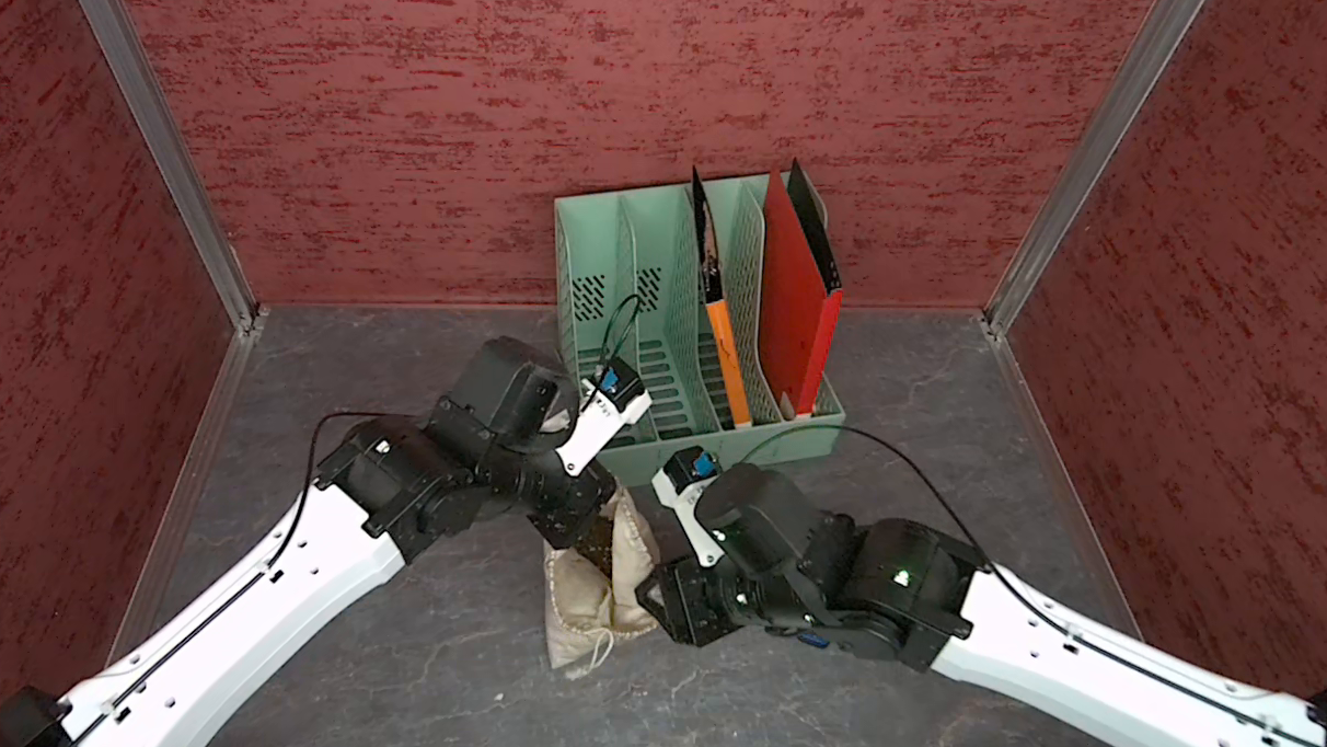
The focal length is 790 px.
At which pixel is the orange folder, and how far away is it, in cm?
(704, 219), 90.2 cm
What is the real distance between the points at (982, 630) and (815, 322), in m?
0.455
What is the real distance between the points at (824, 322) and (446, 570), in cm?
52.9
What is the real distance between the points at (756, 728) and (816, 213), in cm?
57.2
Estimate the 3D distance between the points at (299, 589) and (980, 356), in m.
1.072
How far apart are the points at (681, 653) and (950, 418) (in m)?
0.525
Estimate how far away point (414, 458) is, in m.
0.486
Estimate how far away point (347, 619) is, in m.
0.918
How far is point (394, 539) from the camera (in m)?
0.469
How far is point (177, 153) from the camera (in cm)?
102.8
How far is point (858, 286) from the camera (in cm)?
124.1
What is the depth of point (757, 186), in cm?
101.0
